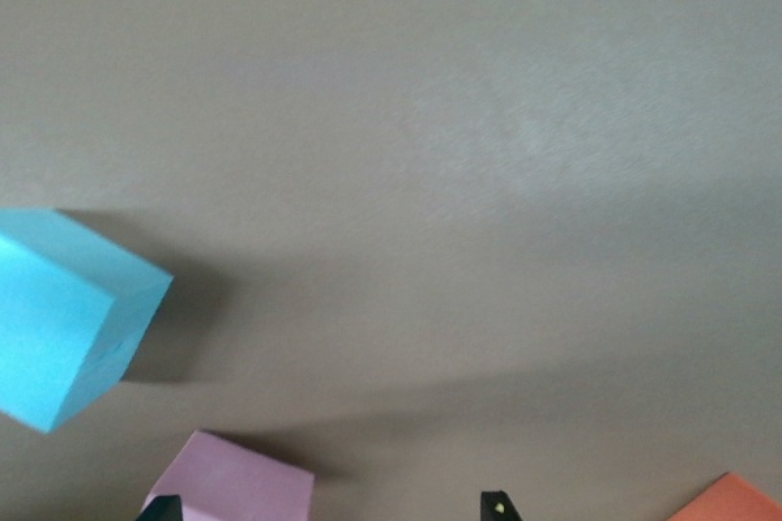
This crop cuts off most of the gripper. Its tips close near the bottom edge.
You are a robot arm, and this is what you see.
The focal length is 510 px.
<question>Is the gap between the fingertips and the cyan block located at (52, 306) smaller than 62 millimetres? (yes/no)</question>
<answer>no</answer>
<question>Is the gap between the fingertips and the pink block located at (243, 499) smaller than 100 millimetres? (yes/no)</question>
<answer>yes</answer>
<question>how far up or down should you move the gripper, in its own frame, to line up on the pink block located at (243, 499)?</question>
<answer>24 millimetres down</answer>
